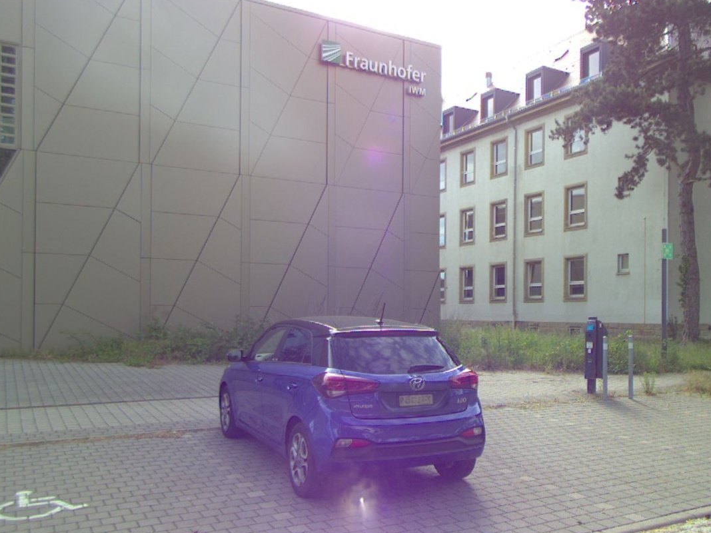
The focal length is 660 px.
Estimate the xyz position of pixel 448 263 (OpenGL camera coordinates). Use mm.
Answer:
(5977, 152, -41605)

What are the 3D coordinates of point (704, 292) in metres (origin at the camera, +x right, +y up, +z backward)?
(15.80, -1.14, -28.99)

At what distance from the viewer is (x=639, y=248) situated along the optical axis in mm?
28802

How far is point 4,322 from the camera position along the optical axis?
638 inches

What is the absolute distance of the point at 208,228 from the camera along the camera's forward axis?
18635 millimetres

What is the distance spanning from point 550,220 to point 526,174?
3.18 metres

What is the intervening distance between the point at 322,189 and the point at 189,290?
506 centimetres

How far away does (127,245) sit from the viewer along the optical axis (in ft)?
57.7

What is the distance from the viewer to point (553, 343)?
635 inches

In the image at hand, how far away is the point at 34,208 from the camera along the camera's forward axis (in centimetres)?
1669

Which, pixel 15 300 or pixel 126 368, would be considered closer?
pixel 126 368

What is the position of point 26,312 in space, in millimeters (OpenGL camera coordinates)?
(-8054, -1103, -16421)

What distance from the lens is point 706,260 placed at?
2908 cm

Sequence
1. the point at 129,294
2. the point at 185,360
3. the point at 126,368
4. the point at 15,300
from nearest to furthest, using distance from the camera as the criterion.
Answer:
the point at 126,368 < the point at 185,360 < the point at 15,300 < the point at 129,294

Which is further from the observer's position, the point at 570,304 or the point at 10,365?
the point at 570,304

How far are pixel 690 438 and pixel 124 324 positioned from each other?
14.0m

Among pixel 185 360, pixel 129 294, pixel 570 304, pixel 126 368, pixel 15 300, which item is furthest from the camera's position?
pixel 570 304

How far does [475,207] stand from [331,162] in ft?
67.0

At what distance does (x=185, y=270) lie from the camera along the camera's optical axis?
59.8 ft

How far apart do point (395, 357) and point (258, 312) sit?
12.9 m

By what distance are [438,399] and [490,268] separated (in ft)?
109

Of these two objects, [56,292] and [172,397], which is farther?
[56,292]

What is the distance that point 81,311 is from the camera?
1700 cm
